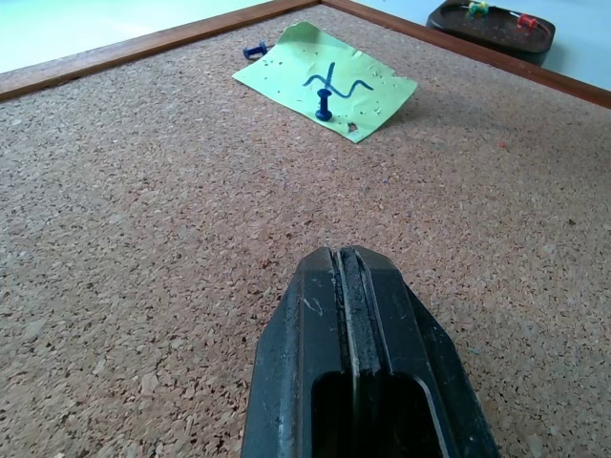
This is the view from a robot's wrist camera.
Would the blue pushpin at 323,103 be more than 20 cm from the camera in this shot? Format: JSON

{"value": false}

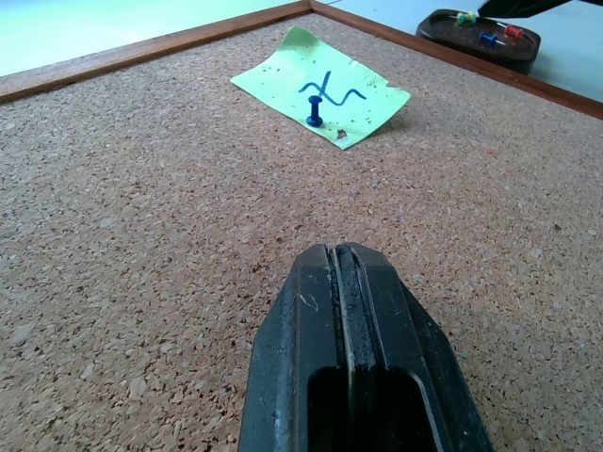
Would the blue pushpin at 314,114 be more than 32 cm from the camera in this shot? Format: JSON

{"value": false}

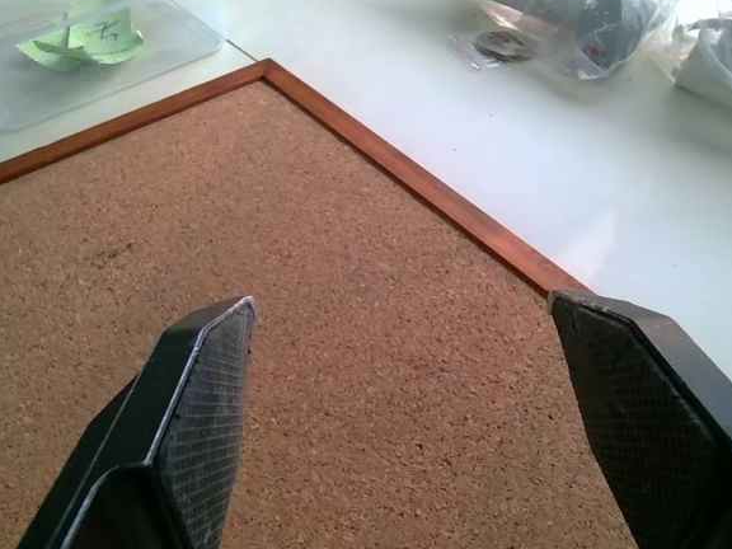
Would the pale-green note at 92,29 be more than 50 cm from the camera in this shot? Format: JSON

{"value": false}

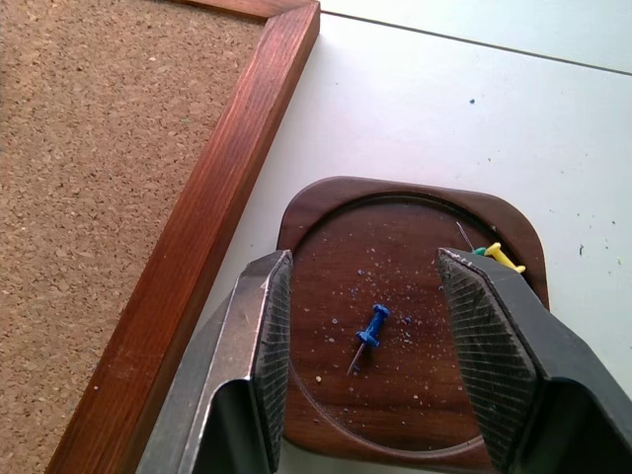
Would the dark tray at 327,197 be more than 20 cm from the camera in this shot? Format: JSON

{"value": false}

